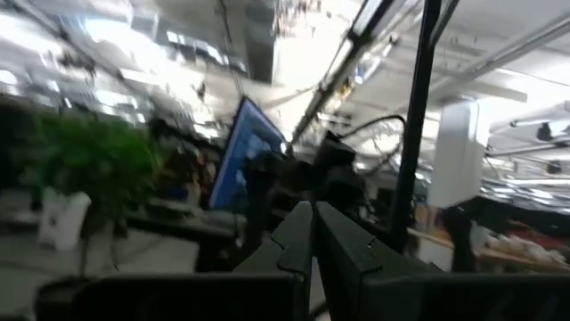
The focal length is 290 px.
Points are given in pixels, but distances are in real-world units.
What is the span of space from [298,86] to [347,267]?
15.126ft

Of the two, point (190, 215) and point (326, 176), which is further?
point (190, 215)

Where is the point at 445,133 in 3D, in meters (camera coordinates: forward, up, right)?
(4.006, 0.420, 2.210)

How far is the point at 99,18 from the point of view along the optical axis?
12.555ft

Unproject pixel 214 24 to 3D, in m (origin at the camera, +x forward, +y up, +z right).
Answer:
(3.644, 1.761, -0.931)

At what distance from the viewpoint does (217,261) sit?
1.104 metres

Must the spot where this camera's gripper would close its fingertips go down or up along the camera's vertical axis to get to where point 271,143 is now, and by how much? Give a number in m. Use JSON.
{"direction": "up", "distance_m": 0.120}

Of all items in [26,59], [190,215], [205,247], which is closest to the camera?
[205,247]

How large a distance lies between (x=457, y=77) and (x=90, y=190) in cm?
417.9

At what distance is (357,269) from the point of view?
0.060m

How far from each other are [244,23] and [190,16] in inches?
30.09

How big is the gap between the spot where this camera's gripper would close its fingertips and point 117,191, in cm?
49.9

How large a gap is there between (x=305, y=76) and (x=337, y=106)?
1273 mm

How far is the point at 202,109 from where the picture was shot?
5.076m

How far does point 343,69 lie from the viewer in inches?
106.00

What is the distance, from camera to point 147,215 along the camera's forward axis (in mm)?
1155

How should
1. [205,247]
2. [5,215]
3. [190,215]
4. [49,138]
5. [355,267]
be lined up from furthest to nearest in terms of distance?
[5,215]
[190,215]
[205,247]
[49,138]
[355,267]

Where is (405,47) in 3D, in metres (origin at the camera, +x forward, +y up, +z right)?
(3.466, 1.397, 1.428)

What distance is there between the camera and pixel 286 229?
80 mm

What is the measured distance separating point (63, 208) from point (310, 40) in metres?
3.515

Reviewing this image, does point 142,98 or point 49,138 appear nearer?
point 49,138

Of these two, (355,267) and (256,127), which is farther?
(256,127)

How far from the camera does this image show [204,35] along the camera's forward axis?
151.93 inches

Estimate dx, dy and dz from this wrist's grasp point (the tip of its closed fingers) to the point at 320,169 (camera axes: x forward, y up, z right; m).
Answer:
(0.370, 0.008, 0.044)

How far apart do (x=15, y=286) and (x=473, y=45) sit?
4923mm

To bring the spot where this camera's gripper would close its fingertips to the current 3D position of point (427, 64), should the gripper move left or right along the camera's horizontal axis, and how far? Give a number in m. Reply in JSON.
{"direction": "right", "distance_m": 0.367}

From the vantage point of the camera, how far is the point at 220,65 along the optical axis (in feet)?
14.152
